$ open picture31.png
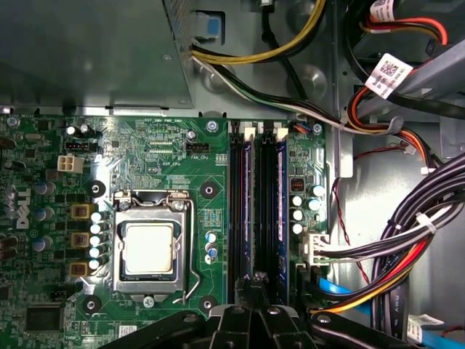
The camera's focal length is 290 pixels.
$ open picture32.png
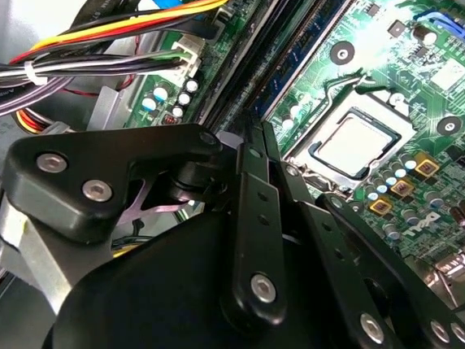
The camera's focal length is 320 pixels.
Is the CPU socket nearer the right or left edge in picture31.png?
Left.
